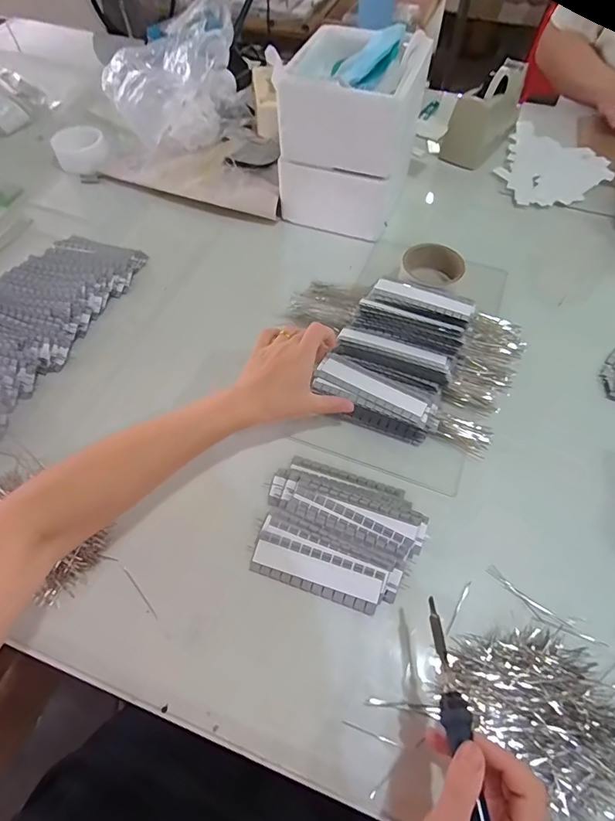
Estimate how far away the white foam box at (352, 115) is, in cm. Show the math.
Opposite edges: (266, 57), (431, 57)
Physical size ≈ 23.6 cm
Apparent size = 431 - 266 = 165 px
Focal length ≈ 450 px
Distance = focal length × physical size / apparent size = 450 × 23.6 / 165 = 64.4 cm
